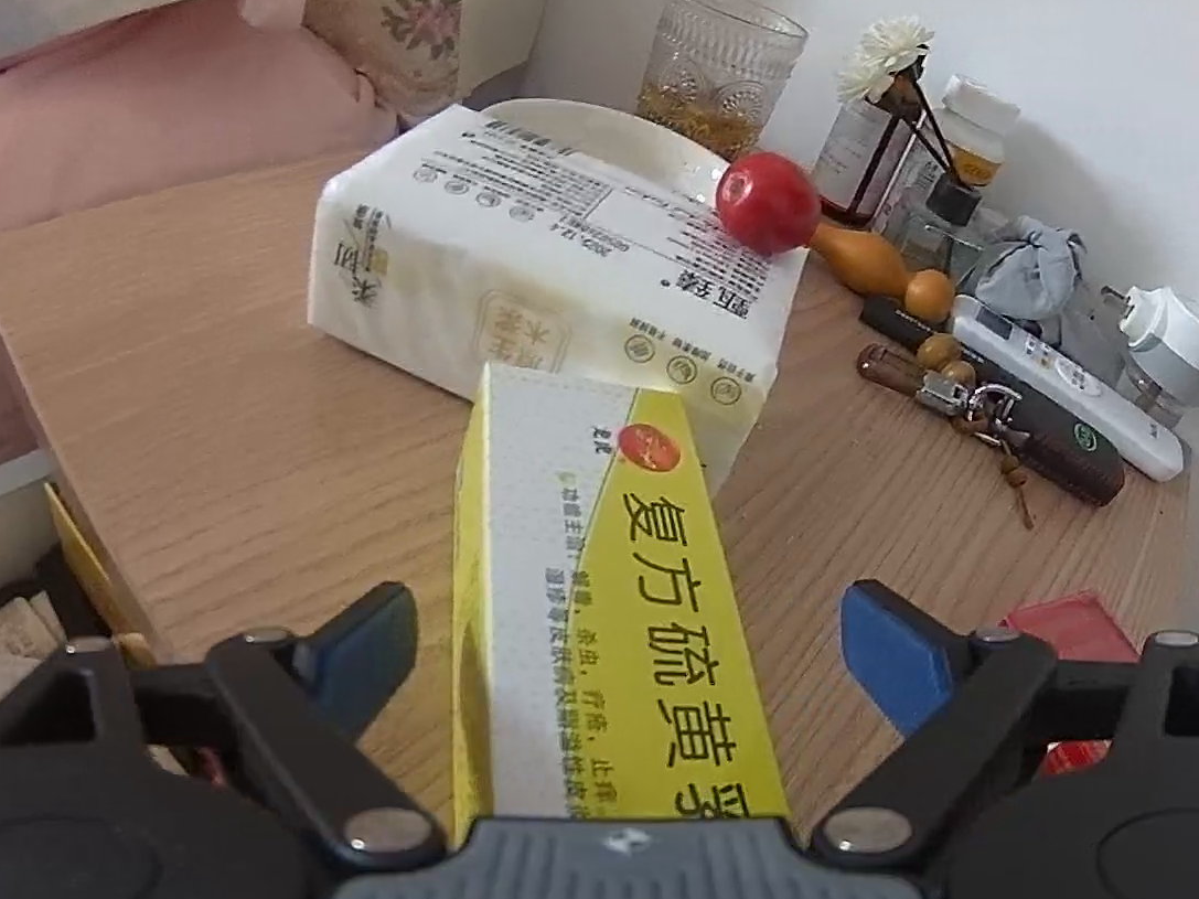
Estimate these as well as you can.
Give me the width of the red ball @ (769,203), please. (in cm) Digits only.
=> 3
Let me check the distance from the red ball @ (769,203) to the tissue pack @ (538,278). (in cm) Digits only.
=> 7
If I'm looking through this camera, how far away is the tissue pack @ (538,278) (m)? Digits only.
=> 0.21
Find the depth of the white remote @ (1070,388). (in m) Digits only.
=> 0.35
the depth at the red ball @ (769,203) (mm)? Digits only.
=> 232
